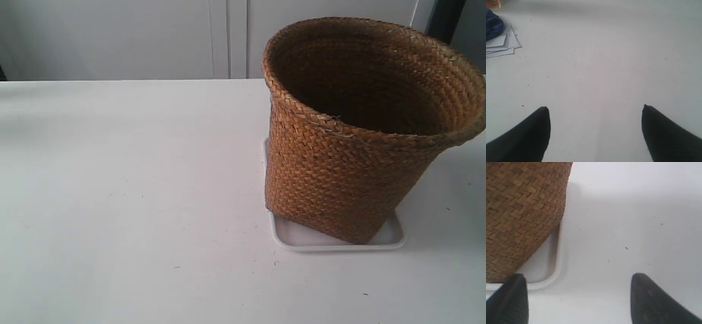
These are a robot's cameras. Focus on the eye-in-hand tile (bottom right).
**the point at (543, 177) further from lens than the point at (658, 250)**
No.

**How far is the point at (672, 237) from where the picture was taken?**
41.2 cm.

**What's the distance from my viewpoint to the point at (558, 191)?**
31.2 cm.

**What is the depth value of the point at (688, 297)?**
33.0 cm.

